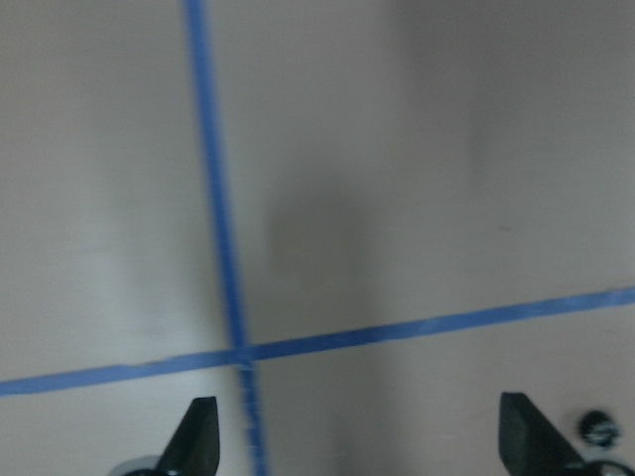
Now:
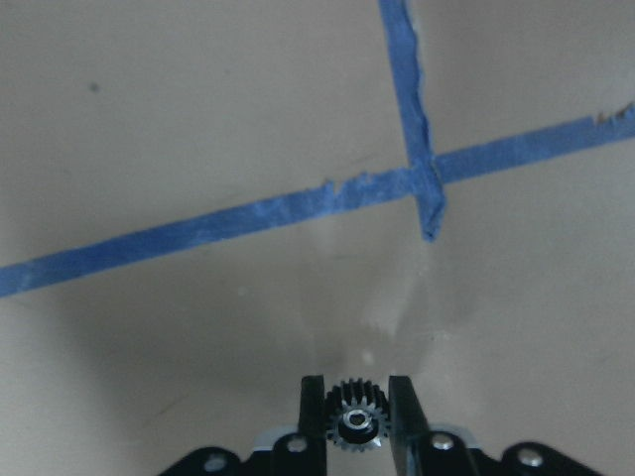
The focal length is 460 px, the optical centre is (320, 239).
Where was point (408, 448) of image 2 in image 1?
on the gripper
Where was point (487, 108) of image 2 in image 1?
out of view
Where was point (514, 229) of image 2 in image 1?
out of view
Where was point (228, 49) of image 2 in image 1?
[557, 213]
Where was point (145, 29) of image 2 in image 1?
[516, 199]
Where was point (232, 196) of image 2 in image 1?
[538, 291]
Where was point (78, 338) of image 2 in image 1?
[424, 367]
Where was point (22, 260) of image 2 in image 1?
[406, 317]
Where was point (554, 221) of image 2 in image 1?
out of view
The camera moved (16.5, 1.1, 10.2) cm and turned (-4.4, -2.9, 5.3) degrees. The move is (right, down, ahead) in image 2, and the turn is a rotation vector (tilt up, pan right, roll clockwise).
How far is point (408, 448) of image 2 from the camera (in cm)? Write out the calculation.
Match in image 1: it moves with the camera, so can't triangulate
Estimated depth ≈ 11.1 cm
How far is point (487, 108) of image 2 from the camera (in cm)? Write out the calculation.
Match in image 1: out of view, so can't triangulate
Estimated depth ≈ 14.4 cm
